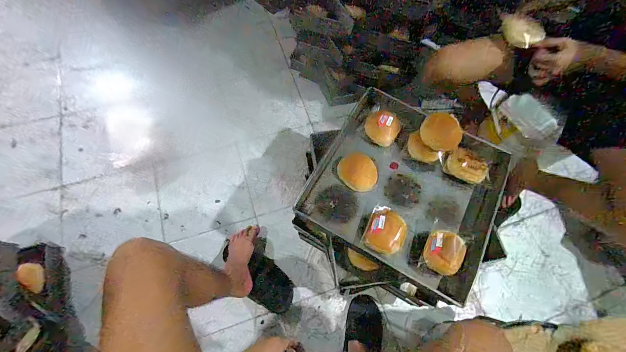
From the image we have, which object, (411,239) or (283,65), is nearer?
(411,239)

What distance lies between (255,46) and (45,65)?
105.9cm

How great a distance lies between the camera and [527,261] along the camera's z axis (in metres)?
1.016

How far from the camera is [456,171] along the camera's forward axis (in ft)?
2.474

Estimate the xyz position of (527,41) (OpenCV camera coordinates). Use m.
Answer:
(0.546, -0.342, 0.729)

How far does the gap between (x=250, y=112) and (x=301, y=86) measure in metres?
0.247

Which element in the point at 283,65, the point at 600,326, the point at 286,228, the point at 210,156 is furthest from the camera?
the point at 283,65

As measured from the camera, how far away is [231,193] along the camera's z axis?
1.040 meters

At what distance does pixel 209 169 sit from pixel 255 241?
33.7 cm

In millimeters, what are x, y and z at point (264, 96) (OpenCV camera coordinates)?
(-212, -350, 1256)

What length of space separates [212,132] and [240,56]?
0.397m

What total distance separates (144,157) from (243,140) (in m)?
0.365

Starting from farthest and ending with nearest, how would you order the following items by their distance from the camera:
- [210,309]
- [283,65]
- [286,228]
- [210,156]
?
1. [283,65]
2. [210,156]
3. [286,228]
4. [210,309]

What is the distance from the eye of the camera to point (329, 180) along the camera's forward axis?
73.6cm

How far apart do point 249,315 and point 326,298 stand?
24.3cm

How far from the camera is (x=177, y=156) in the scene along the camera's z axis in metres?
1.091

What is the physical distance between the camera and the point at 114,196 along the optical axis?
1.016 meters

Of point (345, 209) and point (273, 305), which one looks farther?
point (273, 305)

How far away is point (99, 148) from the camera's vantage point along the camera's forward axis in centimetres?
116.1

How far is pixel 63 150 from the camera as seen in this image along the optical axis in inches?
43.09

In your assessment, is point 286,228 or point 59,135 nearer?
point 286,228

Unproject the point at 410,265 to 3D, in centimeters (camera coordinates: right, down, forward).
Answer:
(22.4, 20.6, 65.8)

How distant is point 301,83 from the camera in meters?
1.244
